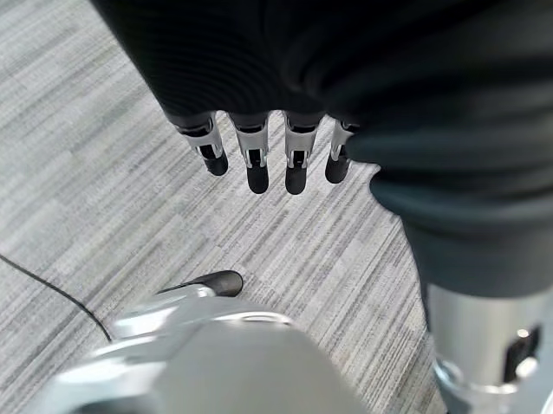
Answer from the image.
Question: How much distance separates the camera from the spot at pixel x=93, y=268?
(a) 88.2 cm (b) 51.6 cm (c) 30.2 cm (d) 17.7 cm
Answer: (b) 51.6 cm

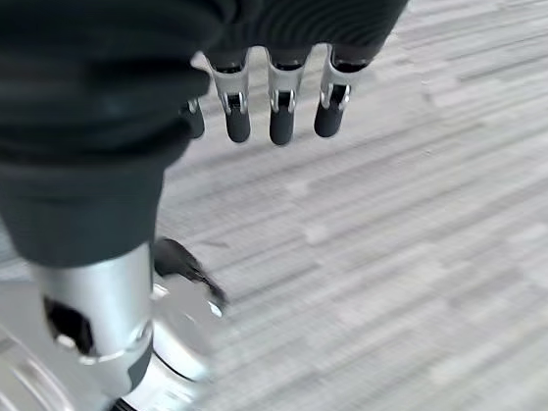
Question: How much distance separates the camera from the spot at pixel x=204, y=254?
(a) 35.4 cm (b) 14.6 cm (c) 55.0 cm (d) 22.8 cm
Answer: (c) 55.0 cm

